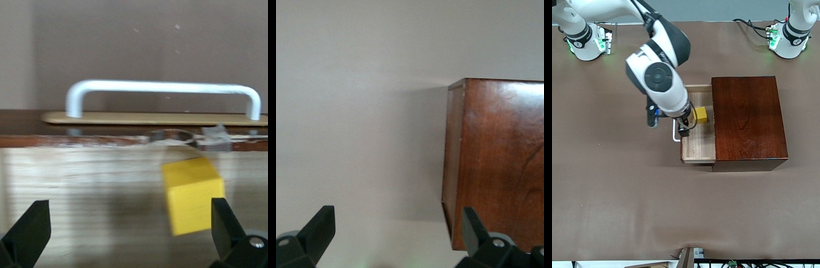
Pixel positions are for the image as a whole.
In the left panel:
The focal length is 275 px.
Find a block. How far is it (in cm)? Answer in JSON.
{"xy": [191, 196], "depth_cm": 23.0}
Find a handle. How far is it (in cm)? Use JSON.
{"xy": [162, 88], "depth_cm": 23.0}
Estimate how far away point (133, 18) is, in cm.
34.9
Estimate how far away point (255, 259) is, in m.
0.095
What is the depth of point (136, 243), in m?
0.298
